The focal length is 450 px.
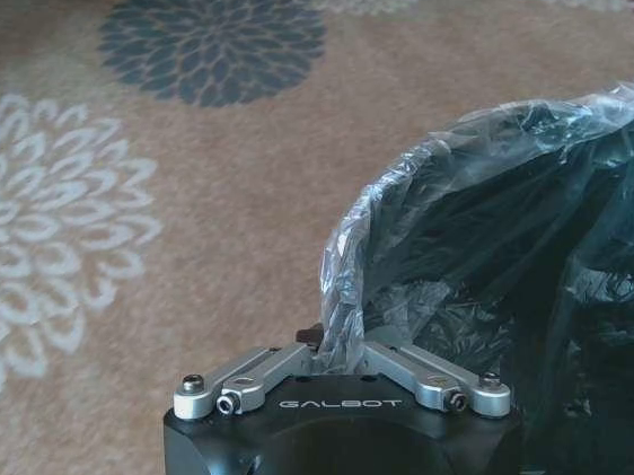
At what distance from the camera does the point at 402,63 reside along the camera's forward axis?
744 millimetres

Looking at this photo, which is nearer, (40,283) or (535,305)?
(535,305)

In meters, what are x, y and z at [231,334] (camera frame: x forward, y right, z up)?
(0.471, -0.091, -0.103)

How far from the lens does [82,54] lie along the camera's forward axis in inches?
26.80

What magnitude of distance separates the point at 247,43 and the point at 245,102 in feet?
0.466

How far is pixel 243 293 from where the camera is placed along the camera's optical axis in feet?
1.631

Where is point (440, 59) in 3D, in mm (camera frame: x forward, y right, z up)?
(759, 210, 303)

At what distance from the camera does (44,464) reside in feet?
1.278

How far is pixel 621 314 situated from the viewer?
0.799 ft

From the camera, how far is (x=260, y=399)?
0.437 ft

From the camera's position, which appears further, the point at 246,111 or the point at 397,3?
the point at 397,3

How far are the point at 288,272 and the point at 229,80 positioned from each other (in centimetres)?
34.2

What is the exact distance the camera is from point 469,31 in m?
0.812

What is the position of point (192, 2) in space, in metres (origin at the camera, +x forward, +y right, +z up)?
(0.780, -0.223, 0.419)

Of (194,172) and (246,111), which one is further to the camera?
(246,111)

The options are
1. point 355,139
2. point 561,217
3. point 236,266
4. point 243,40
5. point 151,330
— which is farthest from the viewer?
point 243,40

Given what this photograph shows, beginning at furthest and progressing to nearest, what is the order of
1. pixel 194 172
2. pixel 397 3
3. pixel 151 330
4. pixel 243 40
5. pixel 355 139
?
pixel 397 3
pixel 243 40
pixel 355 139
pixel 194 172
pixel 151 330

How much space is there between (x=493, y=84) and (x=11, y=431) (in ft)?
2.601

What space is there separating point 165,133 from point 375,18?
0.448 m

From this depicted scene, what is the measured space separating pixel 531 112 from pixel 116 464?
0.429 m

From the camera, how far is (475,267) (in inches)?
9.05

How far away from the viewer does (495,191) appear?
21.0cm

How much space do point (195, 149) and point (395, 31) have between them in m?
0.436
